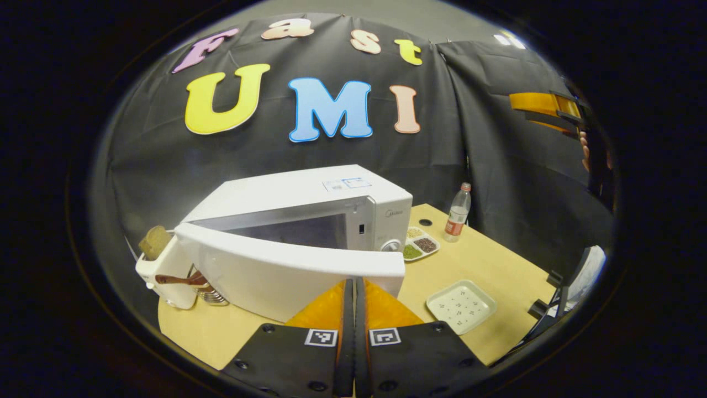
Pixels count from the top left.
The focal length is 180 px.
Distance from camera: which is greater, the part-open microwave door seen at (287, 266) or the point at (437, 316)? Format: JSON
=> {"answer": "point at (437, 316)"}
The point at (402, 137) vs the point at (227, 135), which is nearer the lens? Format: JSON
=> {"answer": "point at (227, 135)"}
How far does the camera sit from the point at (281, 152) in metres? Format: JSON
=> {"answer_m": 0.593}
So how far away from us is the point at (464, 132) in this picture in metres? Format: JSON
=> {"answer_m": 0.766}
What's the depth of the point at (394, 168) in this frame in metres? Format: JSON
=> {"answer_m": 0.818}
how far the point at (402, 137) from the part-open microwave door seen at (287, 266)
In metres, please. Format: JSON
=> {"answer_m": 0.826}
